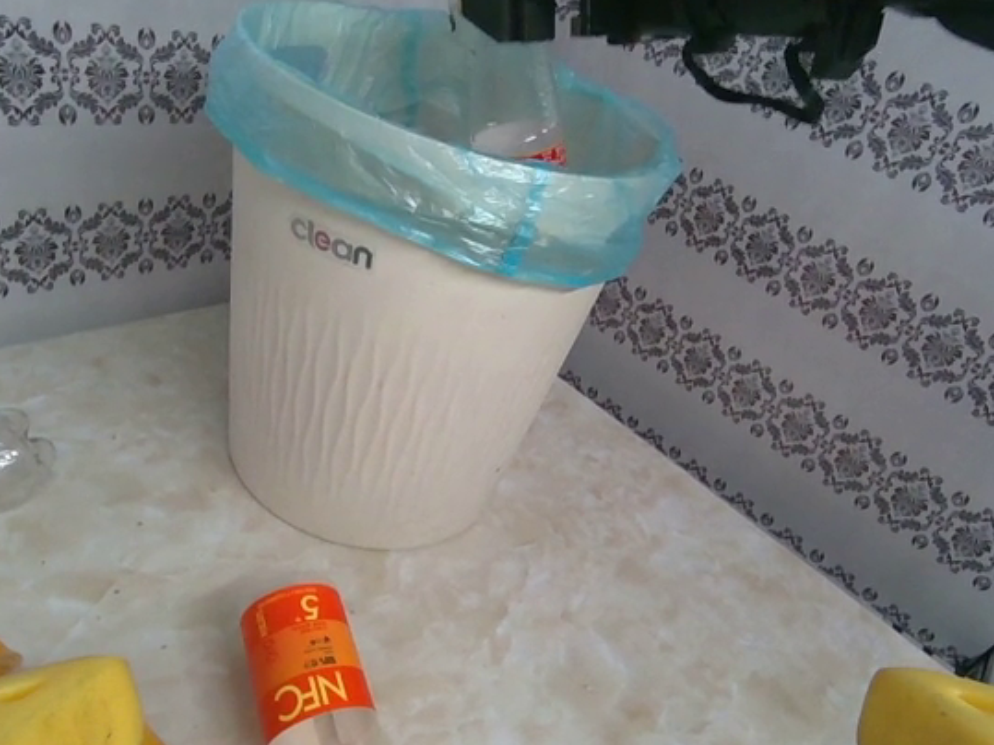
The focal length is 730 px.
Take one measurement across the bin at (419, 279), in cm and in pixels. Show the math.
True size ≈ 34.4 cm
Edges: (256, 499), (460, 81)
Size in the image = √((460 - 256)² + (499 - 81)²) = 465 px
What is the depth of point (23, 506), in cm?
46.3
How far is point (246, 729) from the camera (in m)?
0.399
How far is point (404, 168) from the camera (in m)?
0.330
